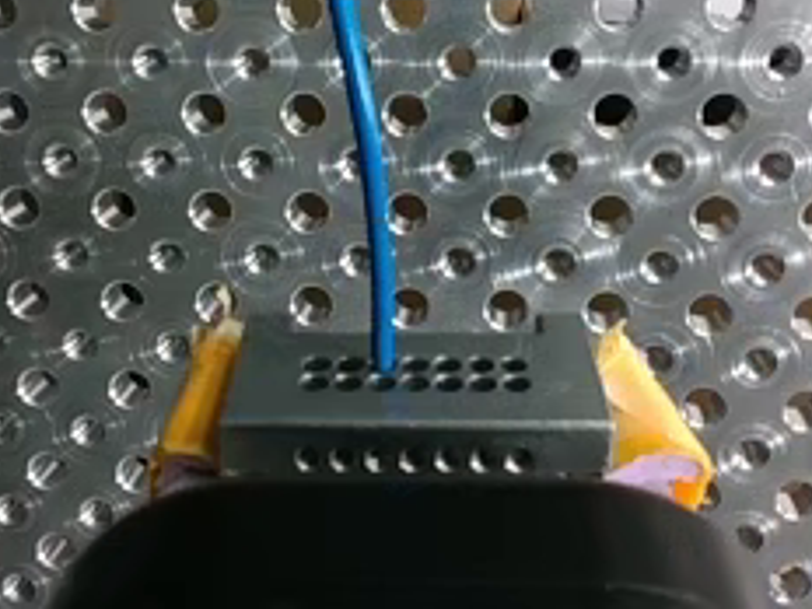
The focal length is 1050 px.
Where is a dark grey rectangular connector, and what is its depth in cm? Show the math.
Position in the image: (491, 400)
Endpoints: (232, 395), (603, 395)
Size in pixels = 603 - 232 = 371 px
Real size ≈ 3.9 cm
Depth = focal length · real size / size in pixels = 1050 · 3.9 / 371 = 11.0 cm
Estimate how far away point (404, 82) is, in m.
0.20
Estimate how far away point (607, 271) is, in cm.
20.9
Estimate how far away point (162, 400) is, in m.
0.23
